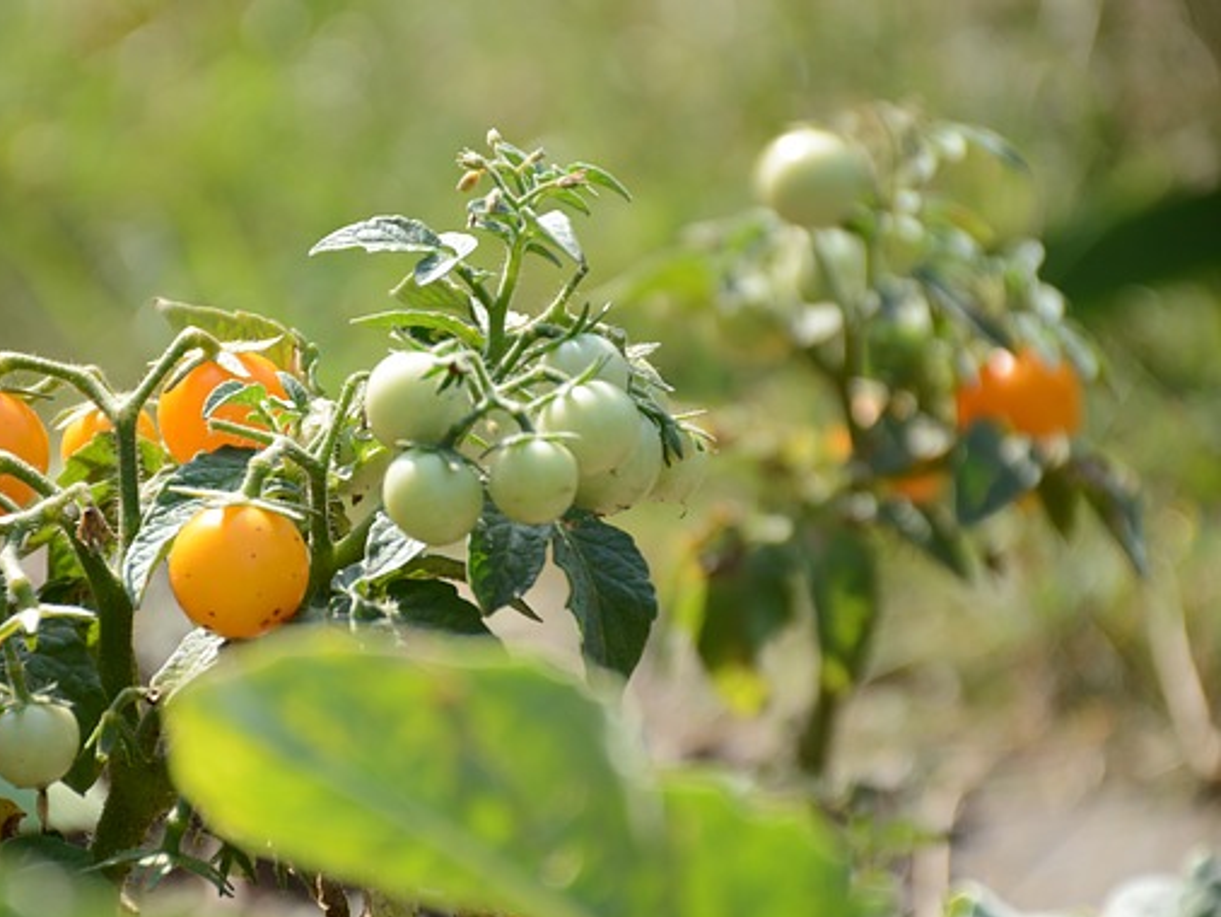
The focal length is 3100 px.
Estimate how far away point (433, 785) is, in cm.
40.9
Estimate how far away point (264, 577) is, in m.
0.547
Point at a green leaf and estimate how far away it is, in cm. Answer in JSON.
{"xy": [418, 771], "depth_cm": 40.7}
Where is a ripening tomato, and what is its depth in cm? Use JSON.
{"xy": [240, 570], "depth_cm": 54.4}
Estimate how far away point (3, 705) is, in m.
0.559
